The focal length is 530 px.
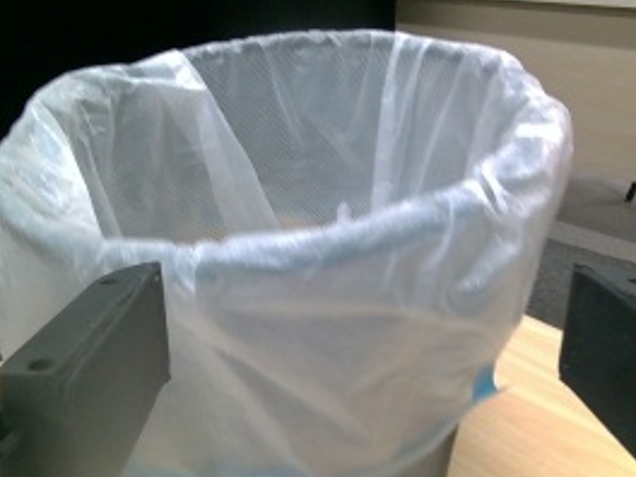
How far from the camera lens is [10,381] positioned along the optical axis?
0.201 feet

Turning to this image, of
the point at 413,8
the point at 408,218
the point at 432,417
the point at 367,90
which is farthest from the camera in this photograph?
the point at 413,8

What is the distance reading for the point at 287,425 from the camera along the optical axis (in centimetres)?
18.5

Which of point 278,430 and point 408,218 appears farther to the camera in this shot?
point 278,430

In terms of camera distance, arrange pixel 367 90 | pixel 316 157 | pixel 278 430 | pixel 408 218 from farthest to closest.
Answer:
pixel 316 157
pixel 367 90
pixel 278 430
pixel 408 218

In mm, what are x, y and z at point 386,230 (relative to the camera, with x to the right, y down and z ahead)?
(19, -2, 147)

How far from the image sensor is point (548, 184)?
0.170 meters

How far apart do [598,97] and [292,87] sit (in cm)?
132.2

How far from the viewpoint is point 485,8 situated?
4.810 feet

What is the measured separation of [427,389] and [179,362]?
0.307 ft

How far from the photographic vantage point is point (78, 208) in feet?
0.694

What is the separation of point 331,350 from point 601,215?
5.999 feet

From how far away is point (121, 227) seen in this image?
309 mm

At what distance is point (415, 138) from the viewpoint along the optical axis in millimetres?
309

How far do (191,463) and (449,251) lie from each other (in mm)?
131

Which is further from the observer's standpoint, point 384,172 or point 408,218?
point 384,172

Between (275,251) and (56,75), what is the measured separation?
1257mm

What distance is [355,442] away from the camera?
0.196 meters

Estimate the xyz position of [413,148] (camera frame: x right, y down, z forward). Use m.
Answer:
(0.056, -0.053, 0.312)

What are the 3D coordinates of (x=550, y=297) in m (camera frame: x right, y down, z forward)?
(0.642, 0.163, 1.437)

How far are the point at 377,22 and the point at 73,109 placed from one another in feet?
3.860

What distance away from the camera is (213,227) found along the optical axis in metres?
0.356

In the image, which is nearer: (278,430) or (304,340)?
(304,340)
